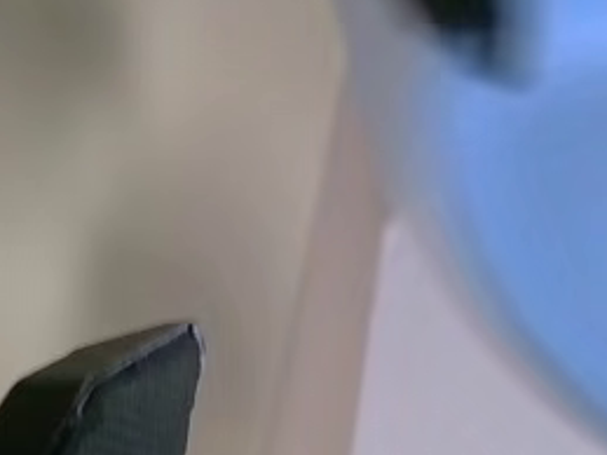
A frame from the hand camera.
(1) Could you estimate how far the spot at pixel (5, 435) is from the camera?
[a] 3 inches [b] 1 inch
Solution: a
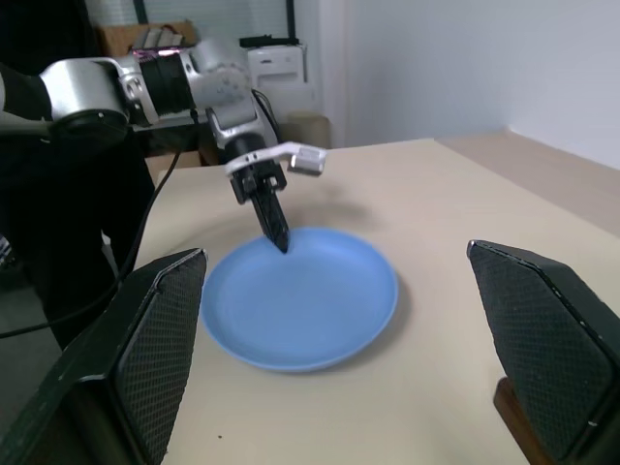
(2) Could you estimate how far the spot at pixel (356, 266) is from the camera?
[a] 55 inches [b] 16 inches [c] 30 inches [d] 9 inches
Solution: b
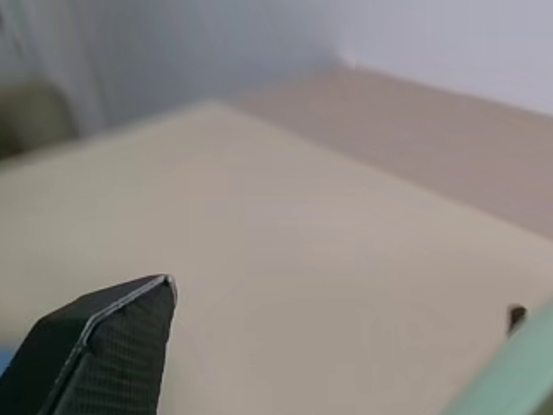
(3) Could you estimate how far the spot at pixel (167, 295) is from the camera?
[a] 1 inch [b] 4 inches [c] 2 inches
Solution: b
